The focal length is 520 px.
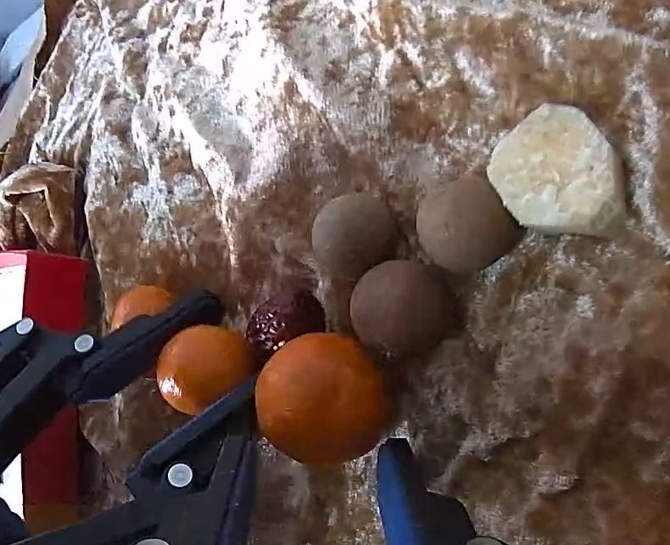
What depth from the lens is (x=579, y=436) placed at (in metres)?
0.097

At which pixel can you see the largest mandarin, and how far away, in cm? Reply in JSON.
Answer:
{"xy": [322, 397], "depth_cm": 12.0}

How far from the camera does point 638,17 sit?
92 mm

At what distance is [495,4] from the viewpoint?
11.4 centimetres

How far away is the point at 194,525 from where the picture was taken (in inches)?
3.22

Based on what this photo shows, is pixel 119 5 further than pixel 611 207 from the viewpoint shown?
Yes

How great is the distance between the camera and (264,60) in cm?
16.6

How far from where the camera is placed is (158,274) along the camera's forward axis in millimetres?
202

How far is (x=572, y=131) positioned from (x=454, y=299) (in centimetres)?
4.7

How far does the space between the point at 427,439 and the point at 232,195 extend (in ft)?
0.322

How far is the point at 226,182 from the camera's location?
173 mm

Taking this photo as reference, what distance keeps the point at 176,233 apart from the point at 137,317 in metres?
0.041

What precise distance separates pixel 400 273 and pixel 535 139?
43 millimetres

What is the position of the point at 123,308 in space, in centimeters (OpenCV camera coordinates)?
(-7.9, 1.3, 18.4)

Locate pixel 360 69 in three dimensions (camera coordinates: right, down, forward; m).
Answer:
(0.008, -0.059, 0.144)

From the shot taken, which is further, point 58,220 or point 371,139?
point 58,220

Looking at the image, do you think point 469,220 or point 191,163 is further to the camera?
point 191,163

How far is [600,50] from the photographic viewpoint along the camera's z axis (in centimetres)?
9.4
